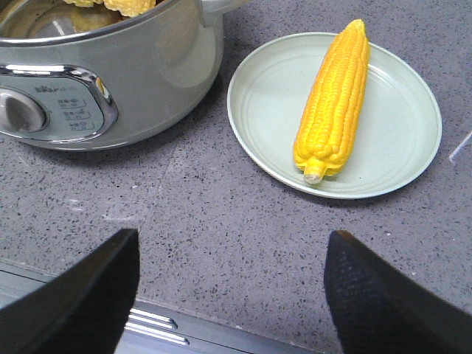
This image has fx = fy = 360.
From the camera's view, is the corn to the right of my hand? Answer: Yes.
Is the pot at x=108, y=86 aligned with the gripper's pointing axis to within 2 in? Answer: No.
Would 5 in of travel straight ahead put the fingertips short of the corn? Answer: Yes.
